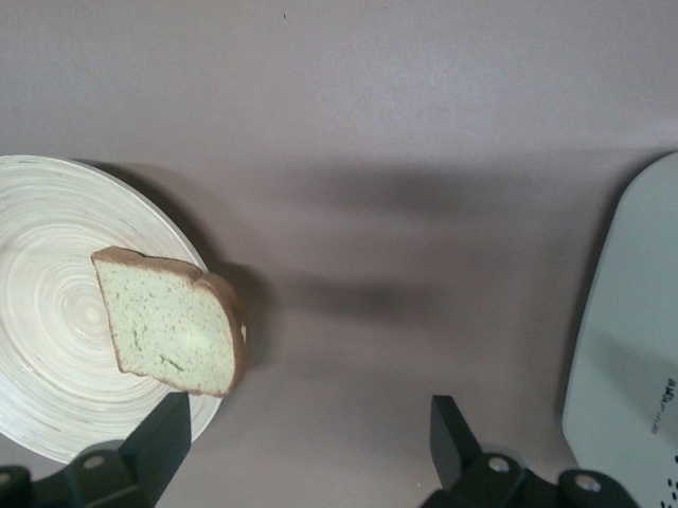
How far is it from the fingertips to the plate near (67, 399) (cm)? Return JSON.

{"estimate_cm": 37}

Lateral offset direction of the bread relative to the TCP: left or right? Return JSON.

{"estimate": "left"}

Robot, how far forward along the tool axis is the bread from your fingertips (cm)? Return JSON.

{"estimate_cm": 16}

